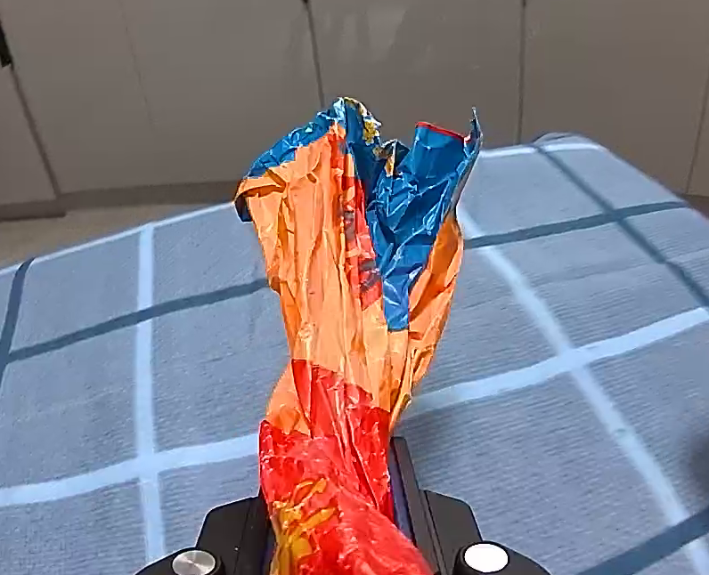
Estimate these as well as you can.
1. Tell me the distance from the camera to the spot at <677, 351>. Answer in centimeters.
Roughly 25.7 cm.
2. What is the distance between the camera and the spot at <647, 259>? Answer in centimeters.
It's 31.6 cm away.
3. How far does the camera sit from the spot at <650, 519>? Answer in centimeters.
It's about 19.1 cm away.
